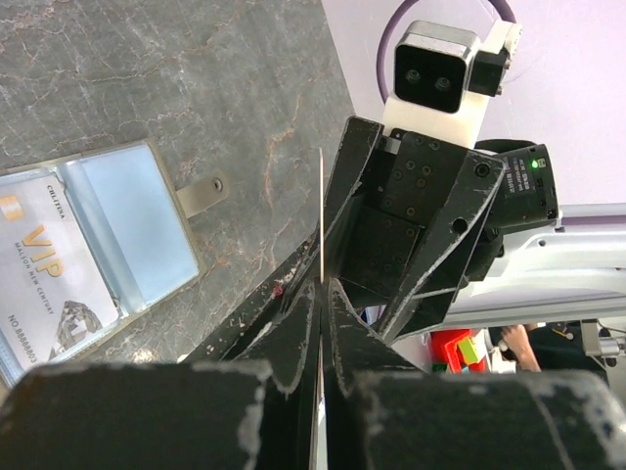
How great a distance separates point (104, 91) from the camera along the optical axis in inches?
10.99

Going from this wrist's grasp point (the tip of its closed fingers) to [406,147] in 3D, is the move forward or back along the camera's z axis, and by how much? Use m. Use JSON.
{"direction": "forward", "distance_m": 0.100}

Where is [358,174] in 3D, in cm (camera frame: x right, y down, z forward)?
(2.6, -3.4, 23.9)

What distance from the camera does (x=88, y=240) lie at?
0.239 m

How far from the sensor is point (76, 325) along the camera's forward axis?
0.224 metres

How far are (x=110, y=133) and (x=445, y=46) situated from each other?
0.695 feet

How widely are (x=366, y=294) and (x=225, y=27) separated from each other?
30.4cm

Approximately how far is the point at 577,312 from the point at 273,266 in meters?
0.459

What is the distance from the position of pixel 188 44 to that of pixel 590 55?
1.795ft

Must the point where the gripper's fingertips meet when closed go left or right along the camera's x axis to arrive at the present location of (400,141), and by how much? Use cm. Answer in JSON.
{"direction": "right", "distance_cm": 4.9}

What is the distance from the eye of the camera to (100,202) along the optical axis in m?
0.249

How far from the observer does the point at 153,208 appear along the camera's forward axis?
0.923 feet

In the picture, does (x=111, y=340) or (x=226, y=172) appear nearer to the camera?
(x=111, y=340)

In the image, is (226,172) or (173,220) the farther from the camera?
(226,172)

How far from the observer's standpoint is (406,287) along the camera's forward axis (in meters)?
0.201

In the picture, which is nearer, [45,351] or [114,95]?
[45,351]

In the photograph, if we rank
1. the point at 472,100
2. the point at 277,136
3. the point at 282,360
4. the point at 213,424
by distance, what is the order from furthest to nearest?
the point at 277,136
the point at 472,100
the point at 282,360
the point at 213,424

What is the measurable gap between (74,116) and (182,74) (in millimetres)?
113

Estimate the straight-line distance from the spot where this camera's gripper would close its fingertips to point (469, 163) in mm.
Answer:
125

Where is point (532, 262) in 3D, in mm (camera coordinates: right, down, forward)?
(203, 26, 383)

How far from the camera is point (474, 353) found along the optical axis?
83.9 centimetres

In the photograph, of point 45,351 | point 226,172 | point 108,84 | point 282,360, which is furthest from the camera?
point 226,172

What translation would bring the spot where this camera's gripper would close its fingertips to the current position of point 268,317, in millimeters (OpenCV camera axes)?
(-45, 58, 249)

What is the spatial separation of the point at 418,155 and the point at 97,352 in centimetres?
21.6

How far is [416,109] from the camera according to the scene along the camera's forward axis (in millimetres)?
257

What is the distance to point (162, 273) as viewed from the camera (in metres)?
0.276

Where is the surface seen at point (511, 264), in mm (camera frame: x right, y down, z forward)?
(182, 27, 381)
